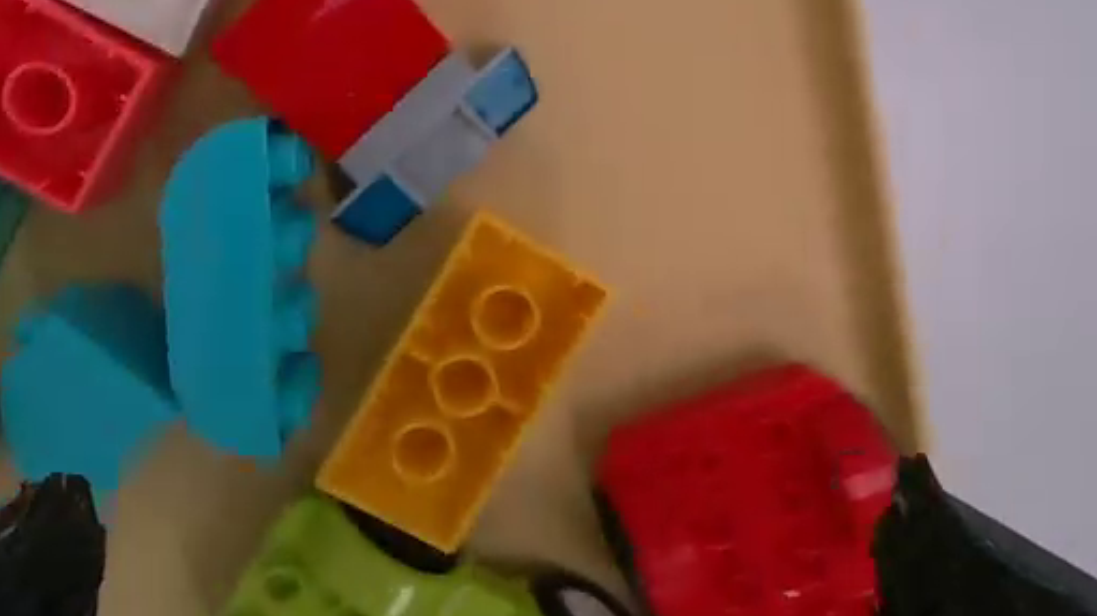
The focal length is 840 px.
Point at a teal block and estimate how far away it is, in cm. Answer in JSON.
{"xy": [235, 224], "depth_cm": 14.8}
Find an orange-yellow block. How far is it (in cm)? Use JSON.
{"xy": [496, 327], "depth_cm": 16.5}
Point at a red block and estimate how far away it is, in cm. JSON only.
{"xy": [48, 97], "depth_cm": 15.2}
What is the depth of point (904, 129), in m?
0.189
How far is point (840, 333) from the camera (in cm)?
19.3
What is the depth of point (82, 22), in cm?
14.8
